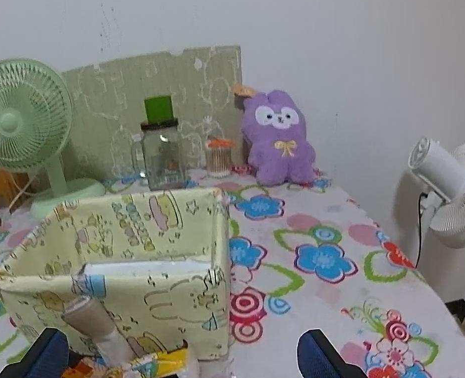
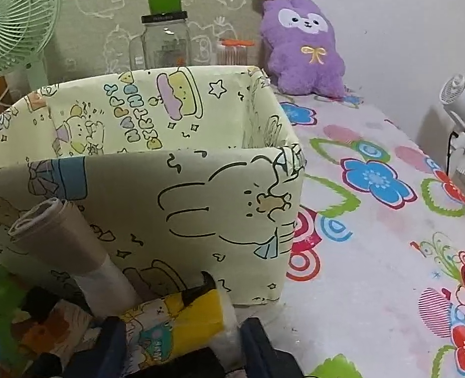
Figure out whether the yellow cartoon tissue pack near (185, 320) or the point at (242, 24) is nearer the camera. the yellow cartoon tissue pack near (185, 320)
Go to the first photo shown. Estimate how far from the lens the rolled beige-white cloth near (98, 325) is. 18.0 centimetres
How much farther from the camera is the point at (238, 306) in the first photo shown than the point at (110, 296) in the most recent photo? 17.4 centimetres
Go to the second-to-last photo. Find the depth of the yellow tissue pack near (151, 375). 16.4 centimetres
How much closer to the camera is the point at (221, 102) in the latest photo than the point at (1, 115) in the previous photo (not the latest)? 15.8 centimetres
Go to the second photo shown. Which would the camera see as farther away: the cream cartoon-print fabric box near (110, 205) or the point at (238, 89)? the point at (238, 89)
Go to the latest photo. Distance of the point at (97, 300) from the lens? 11.9 centimetres
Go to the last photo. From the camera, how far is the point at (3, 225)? 11.6 centimetres
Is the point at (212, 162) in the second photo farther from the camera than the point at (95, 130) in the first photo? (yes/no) no
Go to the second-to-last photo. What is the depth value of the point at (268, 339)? 25.1 centimetres
